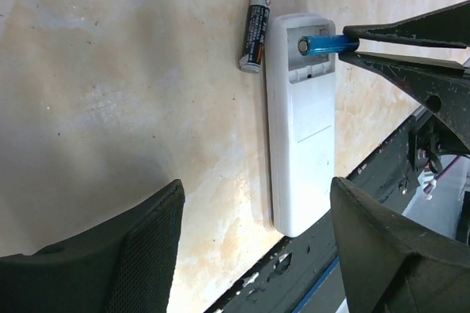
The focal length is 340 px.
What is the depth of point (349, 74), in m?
0.267
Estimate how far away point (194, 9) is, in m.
0.147
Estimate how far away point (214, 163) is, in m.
0.173
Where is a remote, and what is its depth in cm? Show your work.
Position in the image: (302, 133)
Endpoints: (298, 234), (299, 13)
Apparent size = √((299 - 298)² + (234 - 13)²) = 221 px
Physical size ≈ 13.3 cm
Depth = focal length · physical size / apparent size = 340 · 13.3 / 221 = 20.5 cm
